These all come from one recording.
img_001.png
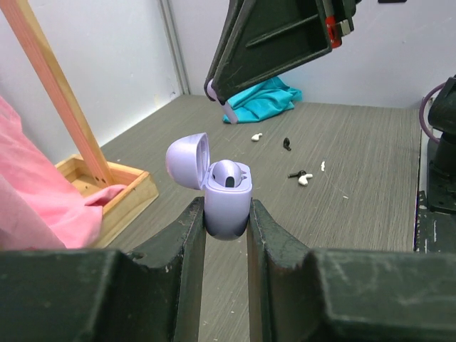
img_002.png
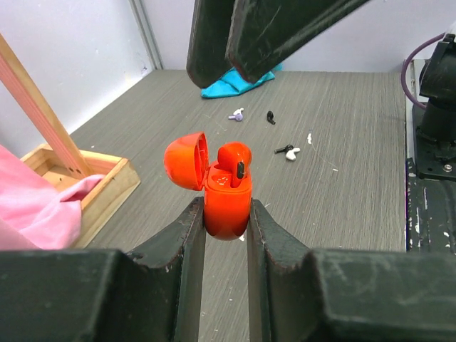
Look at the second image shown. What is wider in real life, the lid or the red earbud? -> The lid.
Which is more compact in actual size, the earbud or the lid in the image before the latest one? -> The earbud.
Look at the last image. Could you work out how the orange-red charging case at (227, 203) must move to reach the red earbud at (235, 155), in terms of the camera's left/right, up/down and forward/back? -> Right 0.4 centimeters, up 2.0 centimeters, forward 0.8 centimeters.
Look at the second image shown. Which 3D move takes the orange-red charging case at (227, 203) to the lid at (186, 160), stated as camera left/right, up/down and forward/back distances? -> Left 1.6 centimeters, up 1.7 centimeters, forward 0.1 centimeters.
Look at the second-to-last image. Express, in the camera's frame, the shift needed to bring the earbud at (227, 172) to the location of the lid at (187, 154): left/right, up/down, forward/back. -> Left 1.6 centimeters, up 0.7 centimeters, back 0.1 centimeters.
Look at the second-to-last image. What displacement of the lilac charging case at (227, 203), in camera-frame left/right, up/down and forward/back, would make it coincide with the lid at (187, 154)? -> Left 1.6 centimeters, up 2.0 centimeters, forward 0.4 centimeters.
